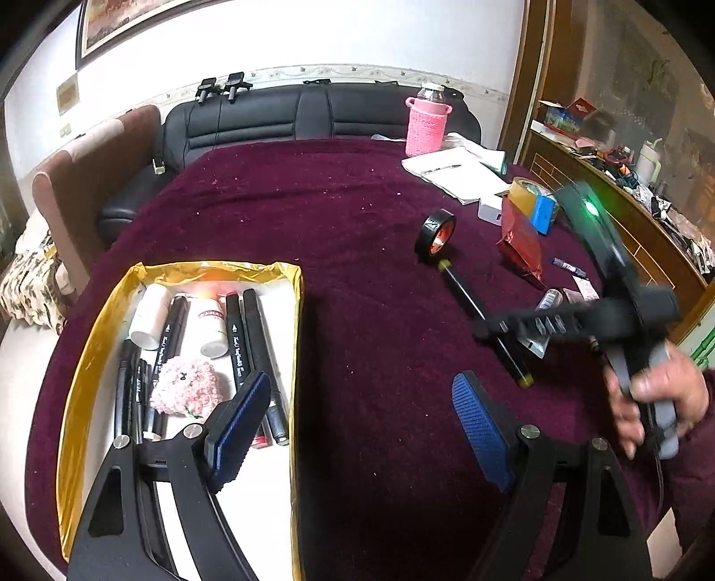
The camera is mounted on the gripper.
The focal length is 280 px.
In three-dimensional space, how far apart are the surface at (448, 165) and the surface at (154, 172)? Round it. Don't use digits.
One hundred forty-three centimetres
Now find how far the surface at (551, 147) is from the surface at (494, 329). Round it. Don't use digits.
One hundred thirty centimetres
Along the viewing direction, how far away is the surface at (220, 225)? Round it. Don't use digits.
Thirty-three centimetres
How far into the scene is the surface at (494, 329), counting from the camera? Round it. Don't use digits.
Twenty-one centimetres
